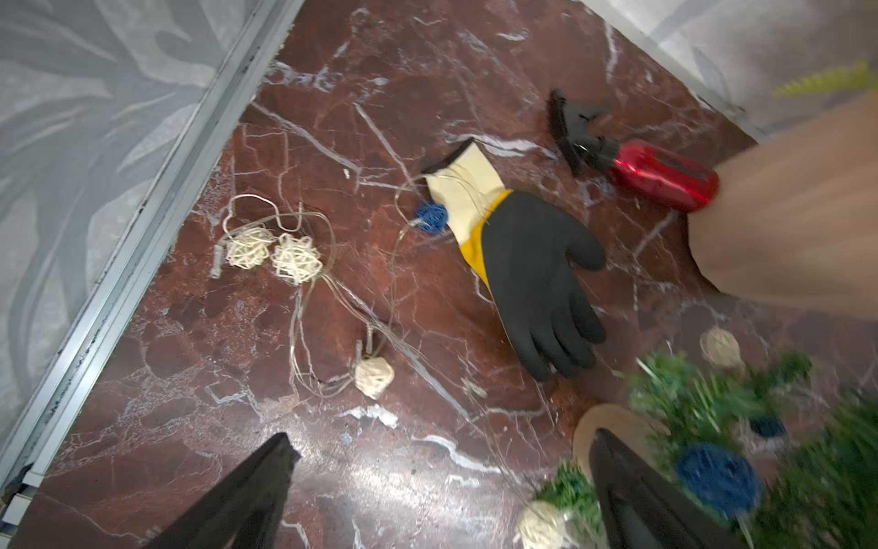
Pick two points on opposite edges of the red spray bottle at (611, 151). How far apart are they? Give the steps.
Real span ≈ 18.5 cm
Edges: (551, 127), (715, 193)
Span in pixels = √((715 − 551)² + (193 − 127)²) = 177 px
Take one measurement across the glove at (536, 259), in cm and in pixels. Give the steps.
Real span ≈ 24.5 cm
Edges: (471, 139), (593, 363)
Span in pixels = √((593 − 471)² + (363 − 139)²) = 255 px
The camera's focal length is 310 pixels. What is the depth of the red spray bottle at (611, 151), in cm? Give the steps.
Depth = focal length × real span ÷ span in pixels = 310 × 18.5 ÷ 177 = 32.4 cm
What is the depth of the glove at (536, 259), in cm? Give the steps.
Depth = focal length × real span ÷ span in pixels = 310 × 24.5 ÷ 255 = 29.8 cm
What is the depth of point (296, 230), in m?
0.277
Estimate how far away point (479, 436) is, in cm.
31.1
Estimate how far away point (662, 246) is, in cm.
36.4
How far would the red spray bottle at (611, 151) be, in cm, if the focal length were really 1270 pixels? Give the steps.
Depth = focal length × real span ÷ span in pixels = 1270 × 18.5 ÷ 177 = 132.7 cm
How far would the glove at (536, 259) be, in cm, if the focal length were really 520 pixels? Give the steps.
Depth = focal length × real span ÷ span in pixels = 520 × 24.5 ÷ 255 = 50.0 cm
